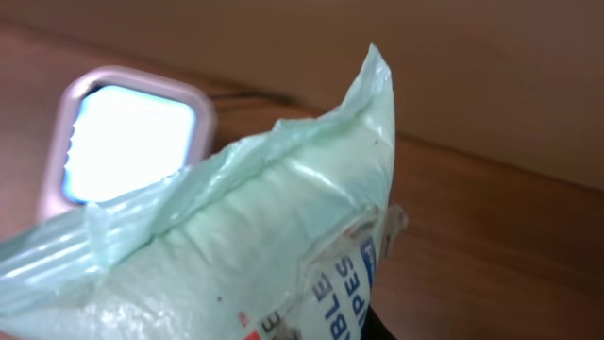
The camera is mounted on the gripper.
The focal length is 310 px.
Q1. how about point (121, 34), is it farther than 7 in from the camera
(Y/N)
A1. Y

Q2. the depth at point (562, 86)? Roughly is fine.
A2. 0.25 m

